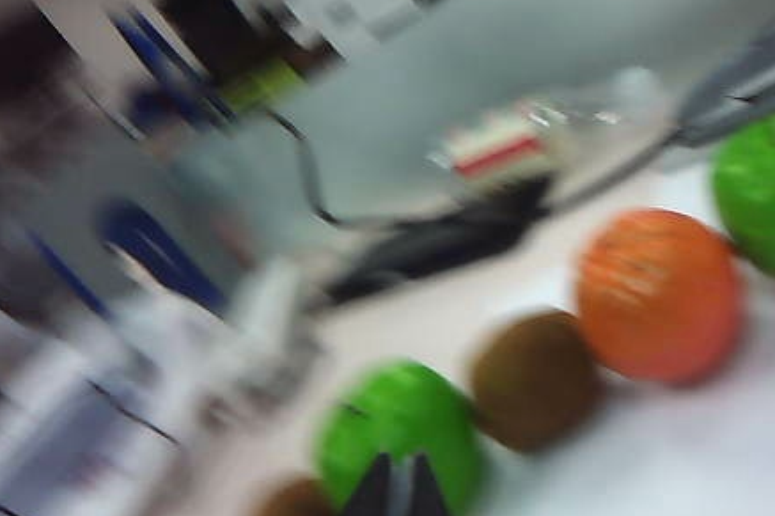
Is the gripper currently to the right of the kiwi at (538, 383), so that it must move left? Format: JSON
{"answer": false}
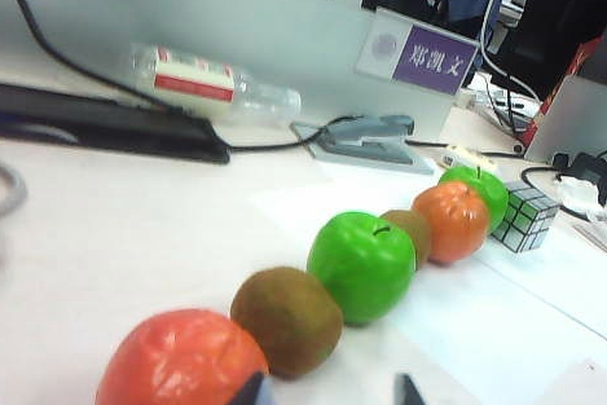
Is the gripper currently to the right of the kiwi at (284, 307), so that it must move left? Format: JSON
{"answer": true}
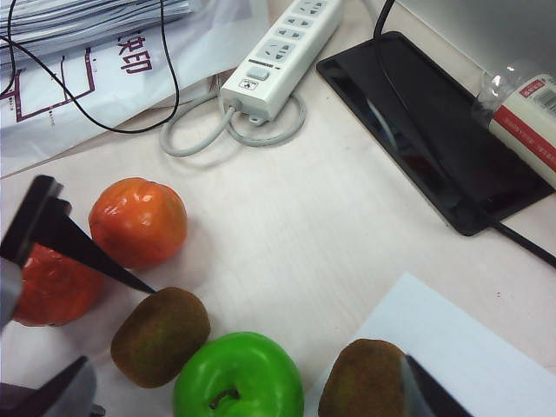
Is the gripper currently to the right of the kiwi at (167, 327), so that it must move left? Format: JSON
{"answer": true}
